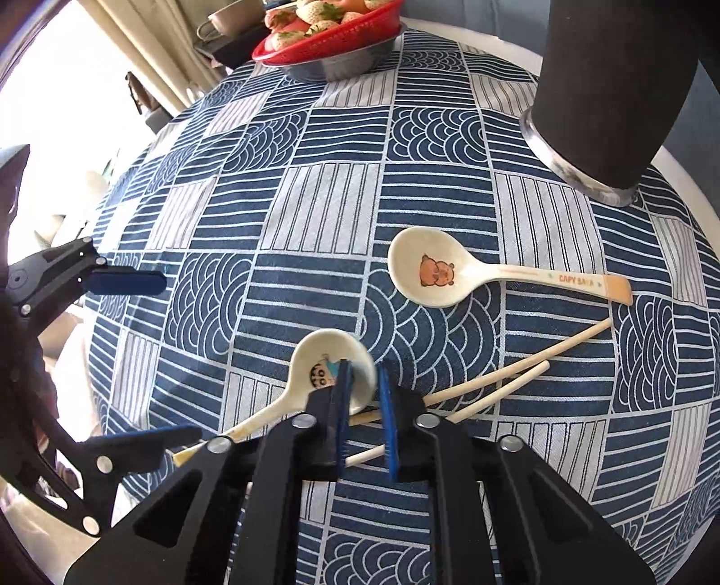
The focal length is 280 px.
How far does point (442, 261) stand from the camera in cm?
13.8

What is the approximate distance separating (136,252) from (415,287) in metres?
0.265

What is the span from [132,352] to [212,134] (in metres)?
0.242

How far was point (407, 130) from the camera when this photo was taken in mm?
179

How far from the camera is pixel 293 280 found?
0.511 ft

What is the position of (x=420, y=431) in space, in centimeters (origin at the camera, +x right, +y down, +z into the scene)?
(1.8, 4.0, 7.5)

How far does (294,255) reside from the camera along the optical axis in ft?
0.528

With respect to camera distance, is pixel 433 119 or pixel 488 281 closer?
pixel 488 281

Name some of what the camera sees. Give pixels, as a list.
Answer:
- black utensil holder (607, 85)

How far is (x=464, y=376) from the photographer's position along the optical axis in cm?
12.1

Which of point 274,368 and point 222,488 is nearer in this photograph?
point 222,488

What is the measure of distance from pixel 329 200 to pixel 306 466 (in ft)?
0.497

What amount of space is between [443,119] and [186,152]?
0.281m

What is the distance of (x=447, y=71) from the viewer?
19.7cm

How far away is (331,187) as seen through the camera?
0.568 feet

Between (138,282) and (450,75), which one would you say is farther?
(450,75)

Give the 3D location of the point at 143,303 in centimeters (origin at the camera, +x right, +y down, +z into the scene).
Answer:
(-18.2, 0.4, 18.2)

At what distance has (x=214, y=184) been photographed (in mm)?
205
